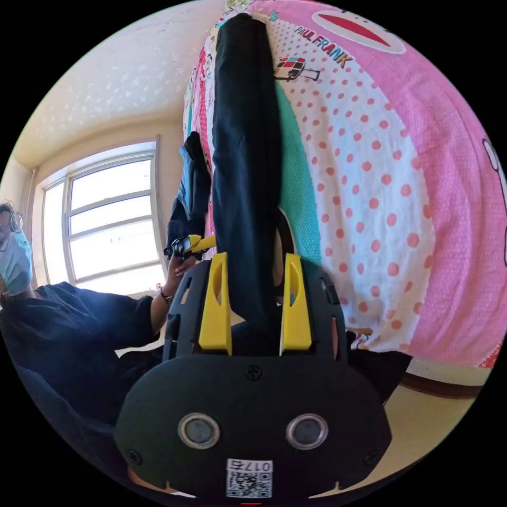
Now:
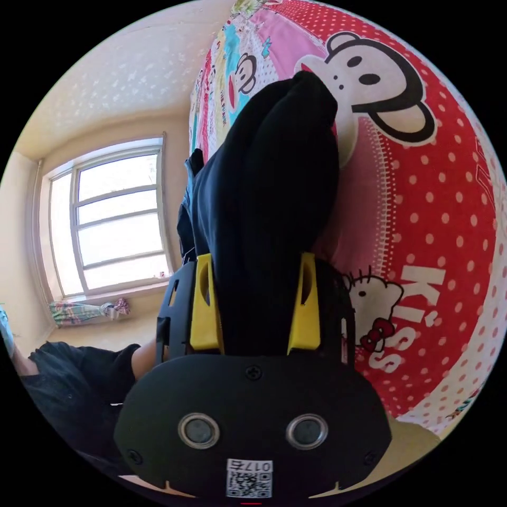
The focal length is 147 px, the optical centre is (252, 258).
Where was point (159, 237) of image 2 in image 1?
[154, 246]
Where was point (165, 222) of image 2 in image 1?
[160, 228]
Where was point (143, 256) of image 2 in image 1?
[138, 266]
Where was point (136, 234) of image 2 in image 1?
[130, 242]
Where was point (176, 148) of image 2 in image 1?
[170, 151]
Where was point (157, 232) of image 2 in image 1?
[152, 240]
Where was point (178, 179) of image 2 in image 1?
[172, 183]
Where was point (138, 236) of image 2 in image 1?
[132, 244]
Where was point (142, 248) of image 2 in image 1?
[137, 257]
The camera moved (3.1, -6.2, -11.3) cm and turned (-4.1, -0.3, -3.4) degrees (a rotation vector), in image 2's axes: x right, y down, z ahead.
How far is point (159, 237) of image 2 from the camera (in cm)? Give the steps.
In image 1: (154, 246)
Lens distortion: too large to triangulate
Estimated depth ≈ 150.7 cm
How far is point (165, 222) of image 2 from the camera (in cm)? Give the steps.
In image 1: (160, 228)
Lens distortion: too large to triangulate
Estimated depth ≈ 140.9 cm
